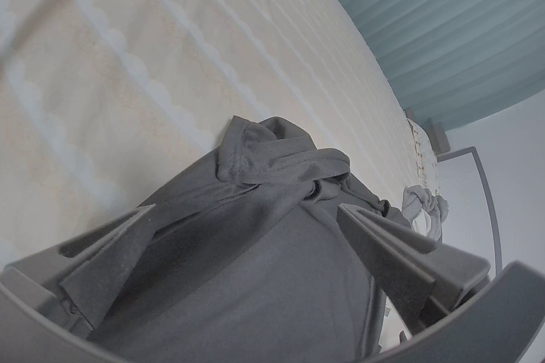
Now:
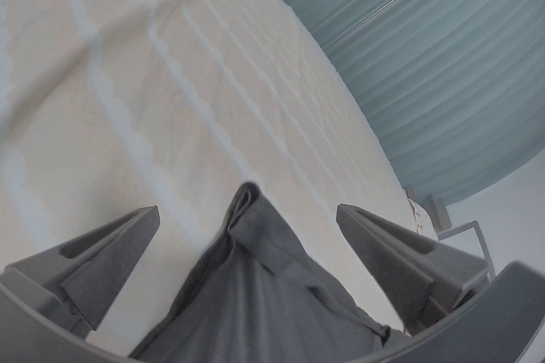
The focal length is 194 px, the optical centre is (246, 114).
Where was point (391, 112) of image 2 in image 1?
[388, 34]
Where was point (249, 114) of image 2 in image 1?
out of view
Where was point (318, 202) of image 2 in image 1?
[301, 63]
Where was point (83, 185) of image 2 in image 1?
[129, 8]
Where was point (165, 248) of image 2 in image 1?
[181, 47]
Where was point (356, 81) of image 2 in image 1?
[352, 2]
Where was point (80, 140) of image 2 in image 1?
out of view
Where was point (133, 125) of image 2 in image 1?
out of view
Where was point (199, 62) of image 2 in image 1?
out of view
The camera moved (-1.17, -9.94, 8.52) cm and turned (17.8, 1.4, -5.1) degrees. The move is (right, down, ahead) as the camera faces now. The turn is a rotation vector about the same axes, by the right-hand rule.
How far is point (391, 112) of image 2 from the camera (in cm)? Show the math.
Same point in image 1: (388, 34)
Lens distortion: too large to triangulate
Depth by eye ≈ 119.2 cm
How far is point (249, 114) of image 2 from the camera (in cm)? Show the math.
Same point in image 1: out of view, so can't triangulate
Depth by eye ≈ 23.2 cm
